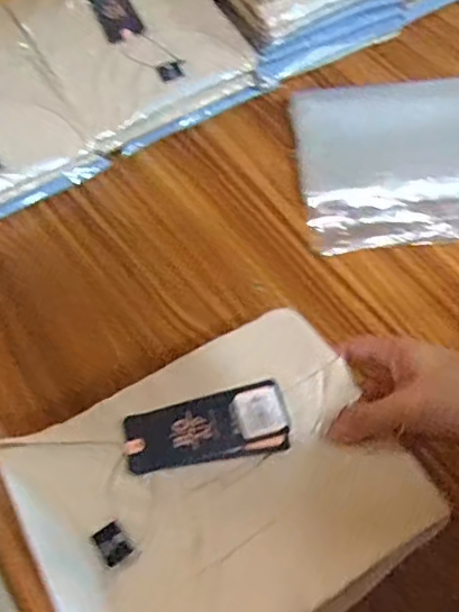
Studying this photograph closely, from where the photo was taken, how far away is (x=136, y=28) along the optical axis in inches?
27.36

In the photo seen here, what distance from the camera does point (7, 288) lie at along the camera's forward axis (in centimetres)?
62.8

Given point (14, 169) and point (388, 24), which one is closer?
point (14, 169)

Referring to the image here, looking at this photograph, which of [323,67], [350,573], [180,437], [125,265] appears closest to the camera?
[350,573]

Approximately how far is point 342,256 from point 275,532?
1.008 feet

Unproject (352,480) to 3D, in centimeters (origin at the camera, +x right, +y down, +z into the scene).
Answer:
(8.7, 12.2, 44.5)

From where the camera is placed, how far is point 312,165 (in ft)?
2.222

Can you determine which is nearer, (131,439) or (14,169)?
(131,439)

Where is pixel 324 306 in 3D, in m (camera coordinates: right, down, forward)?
(0.094, 0.000, 0.622)

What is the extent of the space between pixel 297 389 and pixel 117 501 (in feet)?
0.500

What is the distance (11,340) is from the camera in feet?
1.970

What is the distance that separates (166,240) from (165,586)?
345 mm

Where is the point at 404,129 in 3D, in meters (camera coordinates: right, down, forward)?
(0.193, -0.194, 0.690)

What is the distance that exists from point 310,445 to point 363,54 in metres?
0.533

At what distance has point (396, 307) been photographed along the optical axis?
616 millimetres

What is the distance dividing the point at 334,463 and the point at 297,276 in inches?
9.18

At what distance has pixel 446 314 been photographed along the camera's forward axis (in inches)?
24.01

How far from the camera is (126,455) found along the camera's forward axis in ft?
1.516

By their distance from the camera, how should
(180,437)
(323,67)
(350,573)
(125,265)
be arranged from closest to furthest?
(350,573)
(180,437)
(125,265)
(323,67)

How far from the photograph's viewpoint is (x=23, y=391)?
1.897 ft

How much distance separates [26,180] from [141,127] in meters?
0.132

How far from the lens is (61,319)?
0.613m

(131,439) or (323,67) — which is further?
(323,67)
